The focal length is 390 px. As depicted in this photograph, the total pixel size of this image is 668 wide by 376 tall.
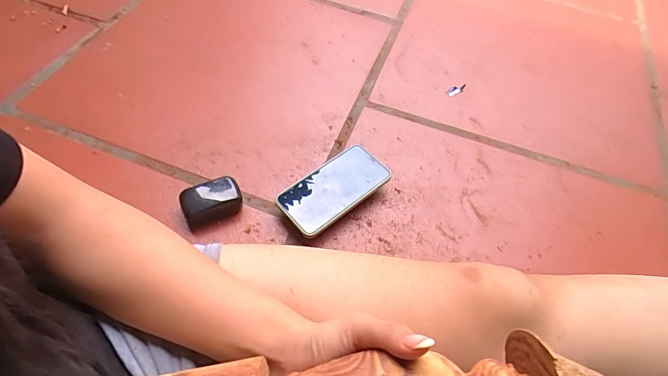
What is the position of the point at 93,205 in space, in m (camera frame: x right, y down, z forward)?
(-0.180, 0.013, 0.295)

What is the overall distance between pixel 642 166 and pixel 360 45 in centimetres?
56.6

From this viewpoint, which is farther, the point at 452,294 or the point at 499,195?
the point at 499,195

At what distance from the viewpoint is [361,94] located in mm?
683

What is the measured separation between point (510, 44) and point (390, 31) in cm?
24.9

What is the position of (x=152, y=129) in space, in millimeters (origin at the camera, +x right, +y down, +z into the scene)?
(-277, -89, 600)

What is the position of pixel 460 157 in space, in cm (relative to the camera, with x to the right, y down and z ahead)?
(20.2, -4.9, 62.8)

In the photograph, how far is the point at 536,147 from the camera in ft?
2.20

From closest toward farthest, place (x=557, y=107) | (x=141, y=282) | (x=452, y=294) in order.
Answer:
1. (x=141, y=282)
2. (x=452, y=294)
3. (x=557, y=107)

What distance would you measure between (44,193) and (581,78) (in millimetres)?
930

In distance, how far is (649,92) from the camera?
803 mm

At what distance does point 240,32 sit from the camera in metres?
0.76

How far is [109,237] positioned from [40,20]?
693mm

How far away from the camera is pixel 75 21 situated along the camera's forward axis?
29.15 inches

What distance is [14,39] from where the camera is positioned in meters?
0.71

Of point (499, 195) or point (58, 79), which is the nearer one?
point (499, 195)

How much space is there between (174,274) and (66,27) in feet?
2.24

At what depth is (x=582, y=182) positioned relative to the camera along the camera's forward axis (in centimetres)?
62.6

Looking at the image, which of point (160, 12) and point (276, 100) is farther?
point (160, 12)

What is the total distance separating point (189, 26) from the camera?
30.15 inches

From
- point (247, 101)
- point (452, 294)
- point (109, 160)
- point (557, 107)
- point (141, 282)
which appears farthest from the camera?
point (557, 107)

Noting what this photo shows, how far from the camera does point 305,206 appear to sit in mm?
521

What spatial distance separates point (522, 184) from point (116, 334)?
56.8 centimetres
